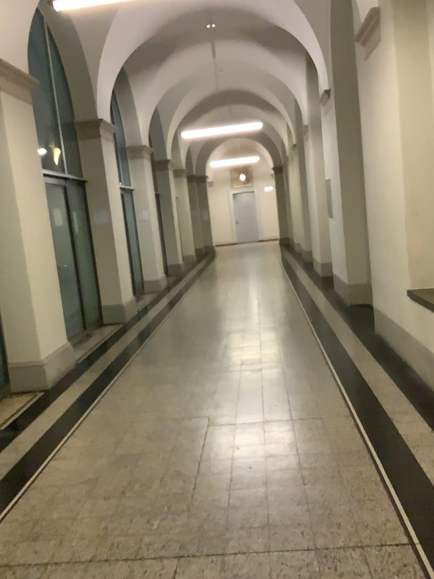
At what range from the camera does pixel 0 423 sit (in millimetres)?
4638

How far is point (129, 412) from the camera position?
4.70 meters

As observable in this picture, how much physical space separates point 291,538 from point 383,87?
3.71 m

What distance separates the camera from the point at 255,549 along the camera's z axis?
2639 millimetres

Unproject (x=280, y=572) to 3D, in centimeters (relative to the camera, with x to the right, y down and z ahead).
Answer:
(26, 116, 246)

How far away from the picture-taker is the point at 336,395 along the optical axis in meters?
4.60

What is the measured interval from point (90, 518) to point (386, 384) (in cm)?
261

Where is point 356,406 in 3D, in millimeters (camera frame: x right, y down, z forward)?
(995, 837, 4311)

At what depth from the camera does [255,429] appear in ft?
13.4

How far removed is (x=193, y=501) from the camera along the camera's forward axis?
3116mm

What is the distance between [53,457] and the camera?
3.91 meters

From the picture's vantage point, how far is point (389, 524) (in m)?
2.75

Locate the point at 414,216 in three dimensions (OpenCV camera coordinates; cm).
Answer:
(161, -60, 493)

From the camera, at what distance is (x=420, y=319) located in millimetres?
4601
